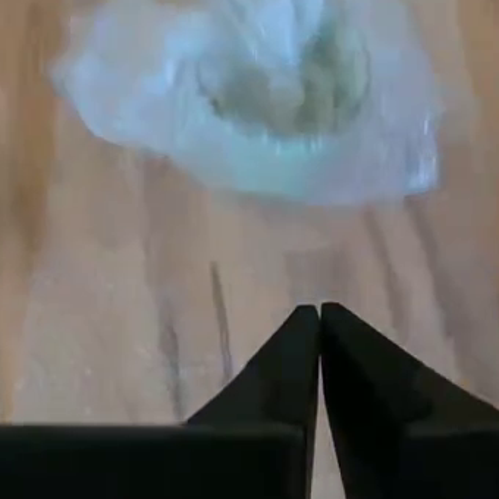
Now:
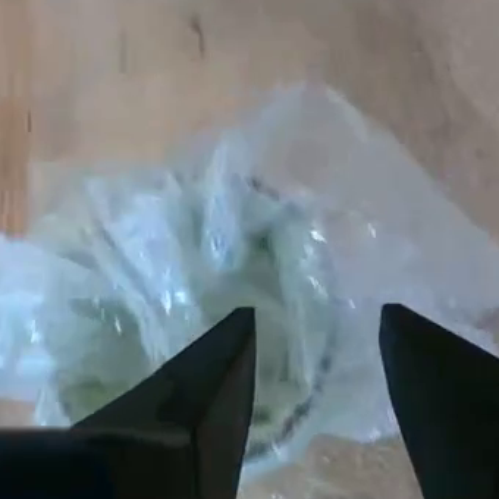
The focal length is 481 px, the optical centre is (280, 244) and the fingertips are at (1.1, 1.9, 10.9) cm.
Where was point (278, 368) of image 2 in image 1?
[331, 98]
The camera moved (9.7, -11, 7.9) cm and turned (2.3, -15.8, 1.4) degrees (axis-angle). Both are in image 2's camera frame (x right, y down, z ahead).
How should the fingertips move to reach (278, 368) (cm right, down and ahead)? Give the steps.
Same point in image 1: (331, 98)
Lens distortion: small
Corrected for the turn = (331, 98) rotated by (-2.3, 15.8, -1.4) degrees = (468, 107)
Parallax in y = 107 - 368 = -261 px
Pixels from centre = 107 - 244 = -137 px
Depth = (focal length · move down - pixels from centre · move ahead) / parallax = (481 · (-11) - (-137) · 7.9) / (-261) = (-5291 - (-1082.3)) / (-261) = -4208.7 / (-261) = 16.1 cm
Right of the camera = (x - centre x) · depth / focal length = (278 - 280) · 16.1 / 481 = -0.1 cm
Down from the camera = (y - centre y) · depth / focal length = (368 - 244) · 16.1 / 481 = 4.2 cm
Offset = (right, down, depth) - fingertips = (-0.1, 4.2, 16.1) - (1.1, 1.9, 10.9) = (-1.2, 2.3, 5.2) cm
Would the fingertips close on that exact spot? no
